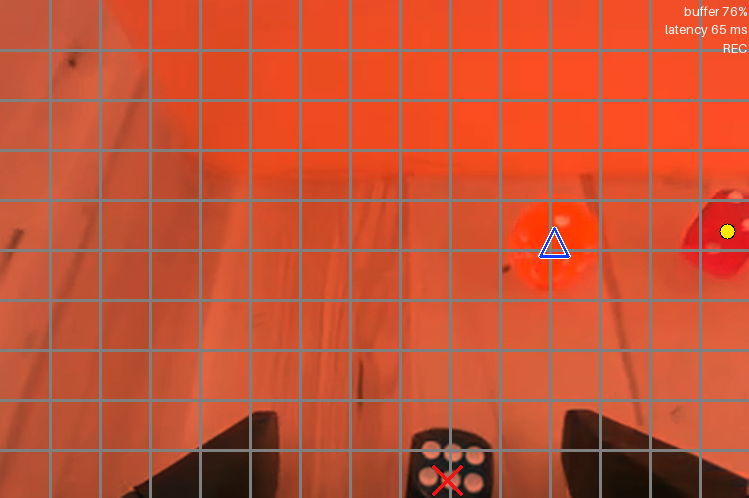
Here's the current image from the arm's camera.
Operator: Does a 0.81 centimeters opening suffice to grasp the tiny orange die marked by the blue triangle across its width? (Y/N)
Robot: N.
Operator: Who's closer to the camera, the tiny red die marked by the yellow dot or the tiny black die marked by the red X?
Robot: tiny black die
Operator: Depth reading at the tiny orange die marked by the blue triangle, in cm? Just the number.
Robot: 12.9
